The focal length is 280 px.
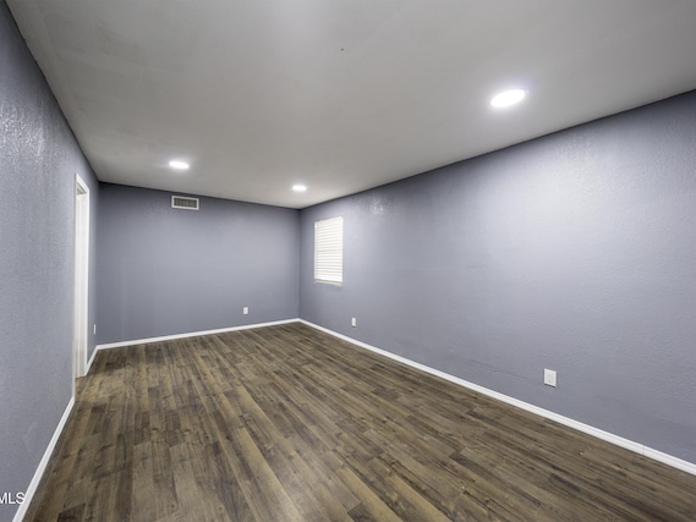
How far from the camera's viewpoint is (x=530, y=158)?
2646 mm

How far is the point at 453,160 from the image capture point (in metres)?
3.16

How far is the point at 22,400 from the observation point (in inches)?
53.4

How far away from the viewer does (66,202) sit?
6.96 ft

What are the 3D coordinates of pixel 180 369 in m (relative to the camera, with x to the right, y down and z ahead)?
(-2.00, 1.29, 3.26)

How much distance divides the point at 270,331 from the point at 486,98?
4517 mm

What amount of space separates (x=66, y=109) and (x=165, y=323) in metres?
3.31

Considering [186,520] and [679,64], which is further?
[679,64]

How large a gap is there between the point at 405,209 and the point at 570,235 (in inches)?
70.4

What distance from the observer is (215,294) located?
4.85 metres

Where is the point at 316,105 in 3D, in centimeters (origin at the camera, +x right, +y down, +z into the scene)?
(-23, -108, 198)

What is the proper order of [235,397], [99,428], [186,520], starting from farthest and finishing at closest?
[235,397] → [99,428] → [186,520]

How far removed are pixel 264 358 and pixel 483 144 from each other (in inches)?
138

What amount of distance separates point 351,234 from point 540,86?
309 centimetres

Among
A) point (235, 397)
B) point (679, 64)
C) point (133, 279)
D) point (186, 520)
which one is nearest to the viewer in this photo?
point (186, 520)

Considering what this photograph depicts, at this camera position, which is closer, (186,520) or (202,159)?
(186,520)

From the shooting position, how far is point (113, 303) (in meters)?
3.94

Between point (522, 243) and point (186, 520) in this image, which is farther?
point (522, 243)

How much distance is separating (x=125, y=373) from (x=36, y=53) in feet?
10.1

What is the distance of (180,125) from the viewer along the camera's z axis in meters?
2.20

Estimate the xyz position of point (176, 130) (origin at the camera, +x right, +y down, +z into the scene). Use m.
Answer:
(-1.44, -1.09, 2.29)

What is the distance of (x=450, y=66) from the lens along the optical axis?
5.33ft

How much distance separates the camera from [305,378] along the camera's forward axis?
10.4 feet
